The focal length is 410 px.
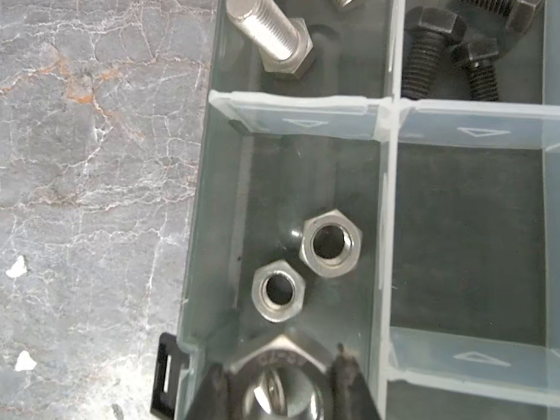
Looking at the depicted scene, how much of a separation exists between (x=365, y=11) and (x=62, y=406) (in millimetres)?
219

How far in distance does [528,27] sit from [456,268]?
0.095 m

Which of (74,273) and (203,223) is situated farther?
(74,273)

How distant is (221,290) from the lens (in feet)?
0.532

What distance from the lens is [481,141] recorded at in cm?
15.9

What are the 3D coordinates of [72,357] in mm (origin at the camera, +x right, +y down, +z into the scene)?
(-97, 62, 199)

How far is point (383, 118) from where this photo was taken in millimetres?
136

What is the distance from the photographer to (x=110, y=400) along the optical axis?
195 mm

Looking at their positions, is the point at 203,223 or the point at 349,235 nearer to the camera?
the point at 203,223

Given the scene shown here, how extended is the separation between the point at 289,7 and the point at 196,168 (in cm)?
8.4

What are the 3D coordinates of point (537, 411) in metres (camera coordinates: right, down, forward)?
(0.097, 0.069, 0.166)

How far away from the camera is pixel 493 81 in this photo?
162mm

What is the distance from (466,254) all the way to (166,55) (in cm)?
16.1

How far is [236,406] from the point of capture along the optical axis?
0.094 m

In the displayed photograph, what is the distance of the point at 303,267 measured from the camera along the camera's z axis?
0.598 feet

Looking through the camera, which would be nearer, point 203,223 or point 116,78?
point 203,223

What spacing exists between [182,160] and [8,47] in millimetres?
119

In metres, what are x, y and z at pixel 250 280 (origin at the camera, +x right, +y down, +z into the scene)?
(-0.013, 0.027, 0.184)

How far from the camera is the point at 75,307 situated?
19.9 centimetres

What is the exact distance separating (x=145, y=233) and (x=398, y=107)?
0.422 feet

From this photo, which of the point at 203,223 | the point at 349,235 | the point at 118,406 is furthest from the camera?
the point at 118,406

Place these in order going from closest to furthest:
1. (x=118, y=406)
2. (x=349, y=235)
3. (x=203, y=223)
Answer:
1. (x=203, y=223)
2. (x=349, y=235)
3. (x=118, y=406)

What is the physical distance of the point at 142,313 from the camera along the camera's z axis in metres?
0.194
